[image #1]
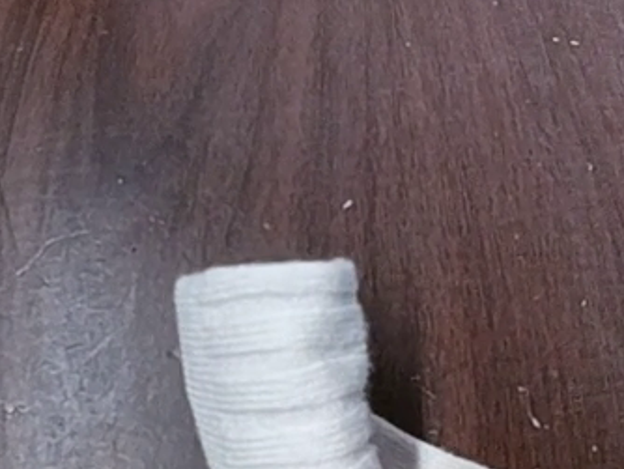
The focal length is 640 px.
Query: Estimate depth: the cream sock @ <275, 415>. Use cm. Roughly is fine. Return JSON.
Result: {"value_cm": 8}
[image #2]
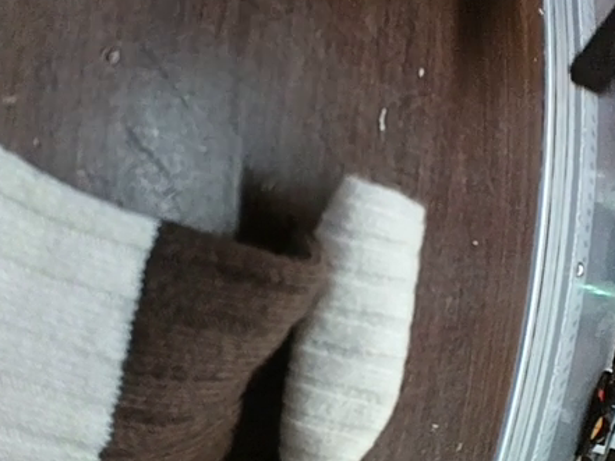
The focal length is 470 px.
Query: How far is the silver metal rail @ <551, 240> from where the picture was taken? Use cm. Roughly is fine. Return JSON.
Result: {"value_cm": 23}
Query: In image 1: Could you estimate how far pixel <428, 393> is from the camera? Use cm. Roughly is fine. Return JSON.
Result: {"value_cm": 12}
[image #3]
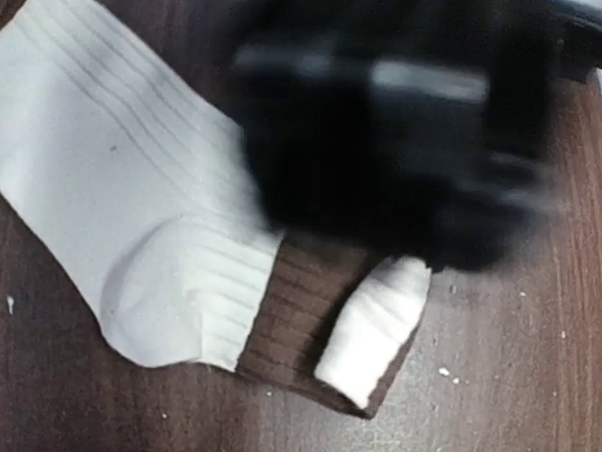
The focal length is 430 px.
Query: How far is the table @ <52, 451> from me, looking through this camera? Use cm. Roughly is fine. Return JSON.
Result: {"value_cm": 12}
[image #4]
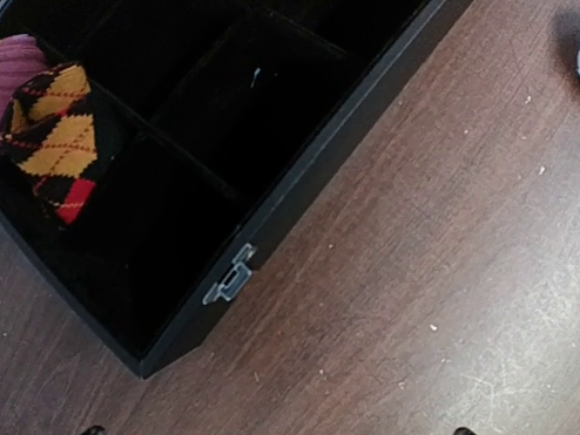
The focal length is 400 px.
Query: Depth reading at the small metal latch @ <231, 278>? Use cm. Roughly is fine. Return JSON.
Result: {"value_cm": 16}
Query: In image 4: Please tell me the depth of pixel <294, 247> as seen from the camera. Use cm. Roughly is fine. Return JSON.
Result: {"value_cm": 23}
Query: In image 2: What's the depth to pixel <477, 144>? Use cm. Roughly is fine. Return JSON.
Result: {"value_cm": 15}
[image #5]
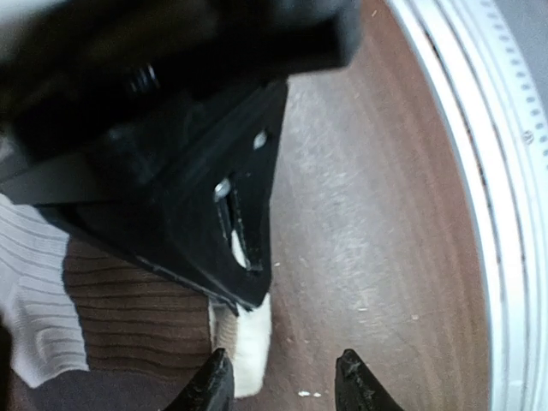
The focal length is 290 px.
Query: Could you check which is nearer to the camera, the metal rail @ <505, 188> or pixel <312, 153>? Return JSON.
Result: {"value": "pixel <312, 153>"}
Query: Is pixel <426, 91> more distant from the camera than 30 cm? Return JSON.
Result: {"value": false}
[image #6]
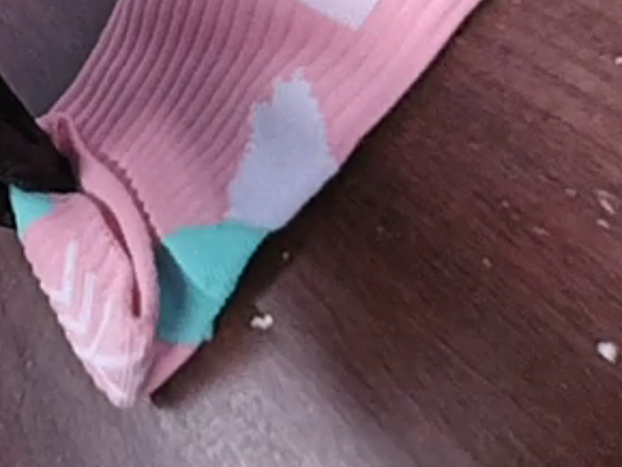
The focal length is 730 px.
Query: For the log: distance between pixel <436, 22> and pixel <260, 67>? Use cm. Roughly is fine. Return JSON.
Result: {"value_cm": 4}
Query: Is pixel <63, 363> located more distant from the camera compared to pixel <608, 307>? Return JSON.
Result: {"value": true}
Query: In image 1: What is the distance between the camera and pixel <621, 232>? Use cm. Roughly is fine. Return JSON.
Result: {"value_cm": 14}
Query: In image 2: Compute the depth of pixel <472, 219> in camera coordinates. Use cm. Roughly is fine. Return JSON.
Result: {"value_cm": 15}
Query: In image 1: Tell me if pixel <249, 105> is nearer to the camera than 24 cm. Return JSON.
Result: {"value": true}
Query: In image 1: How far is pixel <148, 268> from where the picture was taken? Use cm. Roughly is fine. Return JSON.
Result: {"value_cm": 13}
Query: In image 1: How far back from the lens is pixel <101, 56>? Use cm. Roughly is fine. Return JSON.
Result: {"value_cm": 16}
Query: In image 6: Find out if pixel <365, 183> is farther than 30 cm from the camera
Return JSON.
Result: {"value": false}
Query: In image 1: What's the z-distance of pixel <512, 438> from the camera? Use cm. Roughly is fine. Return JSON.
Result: {"value_cm": 11}
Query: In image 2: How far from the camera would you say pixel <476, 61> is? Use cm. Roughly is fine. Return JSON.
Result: {"value_cm": 14}
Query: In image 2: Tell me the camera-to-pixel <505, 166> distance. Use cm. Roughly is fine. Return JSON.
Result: {"value_cm": 17}
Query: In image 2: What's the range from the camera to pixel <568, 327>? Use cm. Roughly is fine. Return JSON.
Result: {"value_cm": 27}
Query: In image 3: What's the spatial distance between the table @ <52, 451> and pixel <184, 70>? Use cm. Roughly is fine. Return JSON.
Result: {"value_cm": 15}
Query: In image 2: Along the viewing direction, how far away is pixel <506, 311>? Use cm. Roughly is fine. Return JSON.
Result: {"value_cm": 19}
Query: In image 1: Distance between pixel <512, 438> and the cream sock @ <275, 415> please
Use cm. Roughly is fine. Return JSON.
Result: {"value_cm": 6}
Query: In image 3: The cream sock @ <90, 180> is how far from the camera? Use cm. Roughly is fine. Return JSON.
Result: {"value_cm": 14}
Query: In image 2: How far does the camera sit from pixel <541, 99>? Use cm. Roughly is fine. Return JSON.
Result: {"value_cm": 20}
